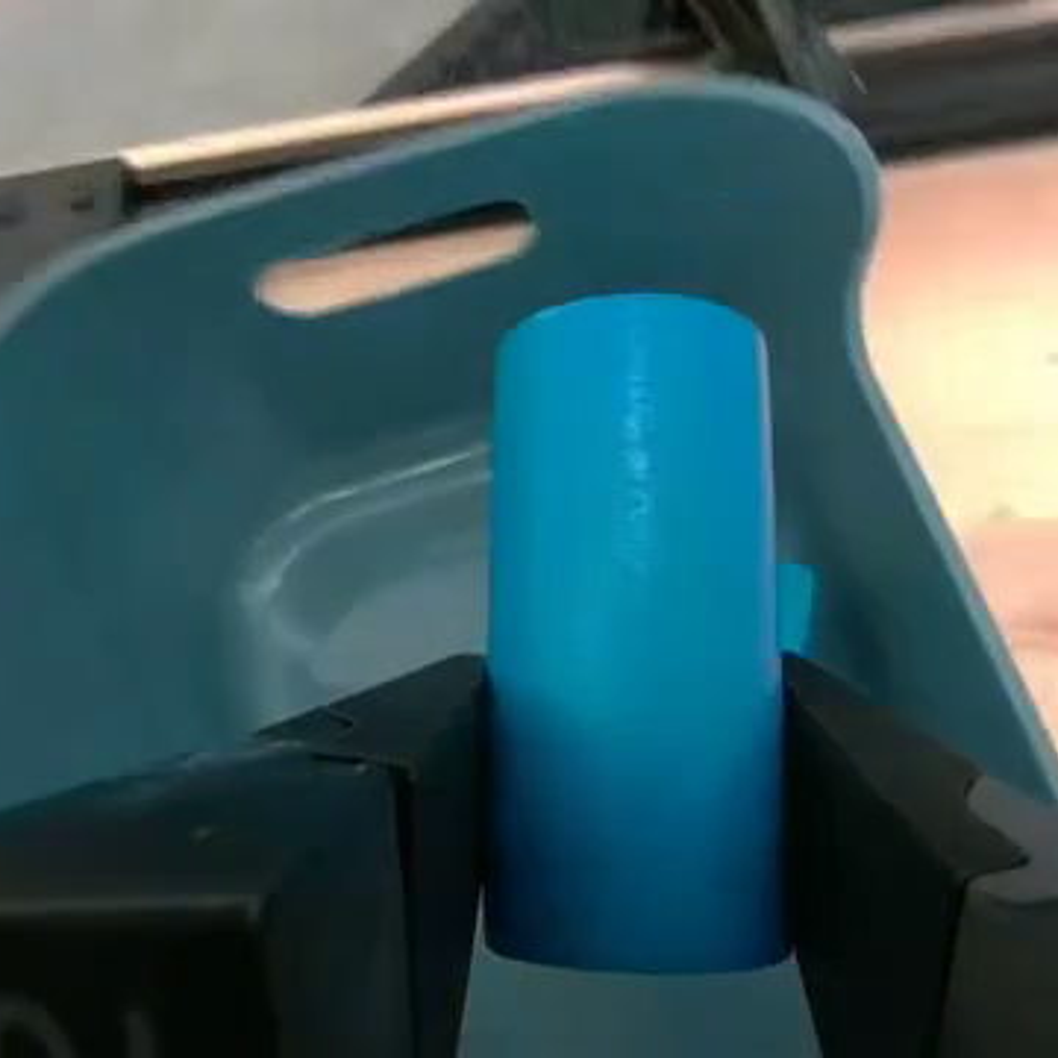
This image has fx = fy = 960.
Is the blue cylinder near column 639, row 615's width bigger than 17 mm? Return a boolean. True
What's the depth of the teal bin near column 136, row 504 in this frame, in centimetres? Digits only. 18
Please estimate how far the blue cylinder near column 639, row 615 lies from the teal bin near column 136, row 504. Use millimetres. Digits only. 129
